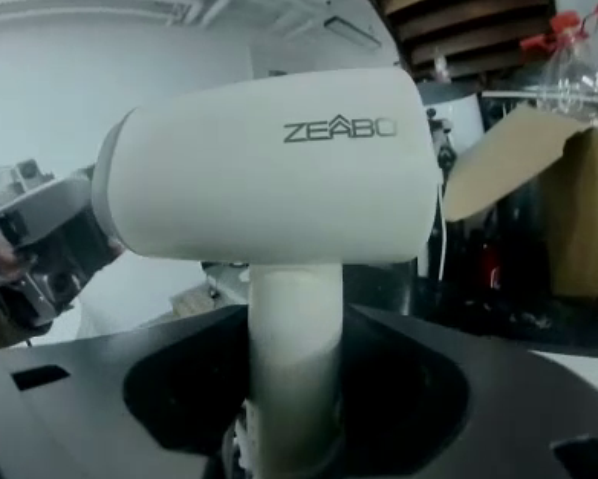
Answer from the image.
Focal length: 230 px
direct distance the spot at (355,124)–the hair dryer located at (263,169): 3.0 centimetres.
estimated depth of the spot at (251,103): 6.4 centimetres.
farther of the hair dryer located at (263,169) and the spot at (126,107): The spot at (126,107).
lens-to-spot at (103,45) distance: 101.0 centimetres.
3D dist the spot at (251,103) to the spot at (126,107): 195.1 centimetres.
